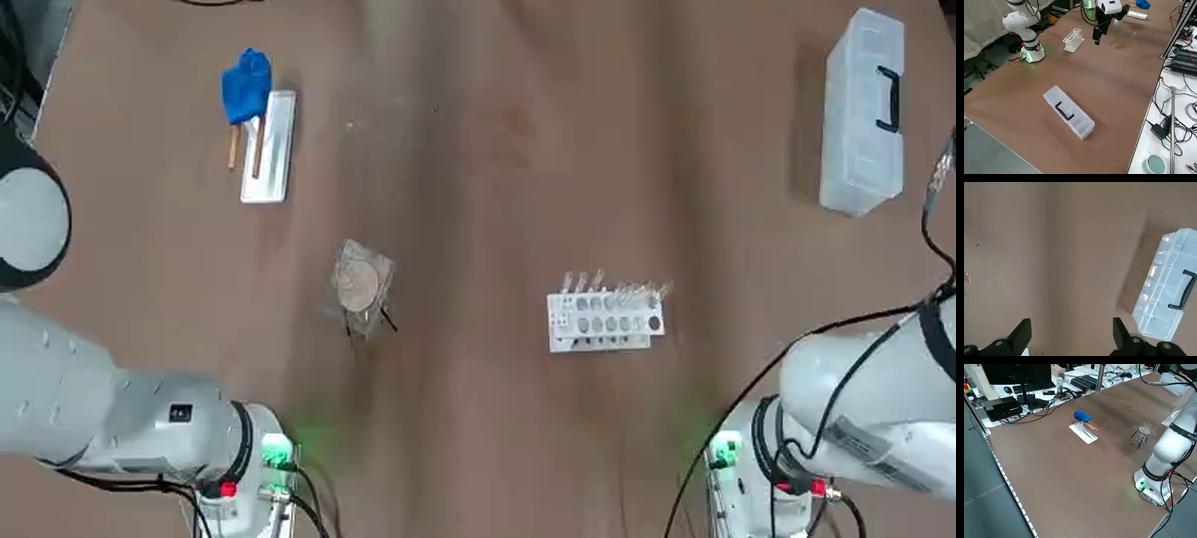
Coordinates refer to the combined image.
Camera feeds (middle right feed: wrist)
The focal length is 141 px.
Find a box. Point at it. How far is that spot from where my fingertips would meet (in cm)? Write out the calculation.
Where the fingertips would meet: pixel (1073, 318), depth ≈ 15.6 cm
Box: pixel (1166, 303), depth ≈ 46.5 cm
Forward = object depth − fingertip depth = 46.5 − 15.6 = 30.9 cm
Right of the fingertips ≈ 29.3 cm
Down from the fingertips ≈ 5.9 cm
Total distance = √(forward² + right² + down²) = √(30.9² + 29.3² + 5.9²) = 43.0 cm
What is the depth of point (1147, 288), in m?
0.509
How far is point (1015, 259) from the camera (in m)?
0.555
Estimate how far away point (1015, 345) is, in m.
0.108
